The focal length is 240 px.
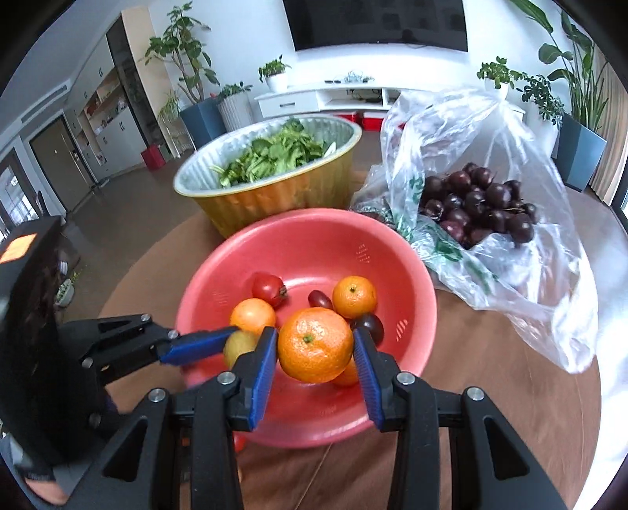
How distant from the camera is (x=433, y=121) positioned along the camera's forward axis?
181 millimetres

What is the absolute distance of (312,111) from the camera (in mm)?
1543

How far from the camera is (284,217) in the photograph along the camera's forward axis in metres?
0.223

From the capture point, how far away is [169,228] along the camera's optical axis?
4.263 feet

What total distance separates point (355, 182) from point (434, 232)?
0.649ft

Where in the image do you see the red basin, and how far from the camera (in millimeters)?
(314, 232), 224 millimeters

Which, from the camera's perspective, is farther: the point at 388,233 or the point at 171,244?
the point at 171,244

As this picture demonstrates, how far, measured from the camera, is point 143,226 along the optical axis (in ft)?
4.662

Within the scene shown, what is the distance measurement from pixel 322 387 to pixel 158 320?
21.1 cm

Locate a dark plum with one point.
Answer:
(369, 326)

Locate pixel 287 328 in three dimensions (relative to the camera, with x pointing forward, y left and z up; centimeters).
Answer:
(11.5, 1.4, -2.7)

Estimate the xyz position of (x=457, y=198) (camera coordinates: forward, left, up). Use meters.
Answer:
(0.229, -0.161, 0.084)

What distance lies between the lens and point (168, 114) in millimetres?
1786

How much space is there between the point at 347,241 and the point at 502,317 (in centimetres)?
17.1

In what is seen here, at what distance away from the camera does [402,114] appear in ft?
0.621

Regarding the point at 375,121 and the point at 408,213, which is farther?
the point at 375,121

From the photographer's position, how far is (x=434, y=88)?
1124 millimetres

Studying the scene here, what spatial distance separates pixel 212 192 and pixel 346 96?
1.957 m

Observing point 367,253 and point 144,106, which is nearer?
point 367,253
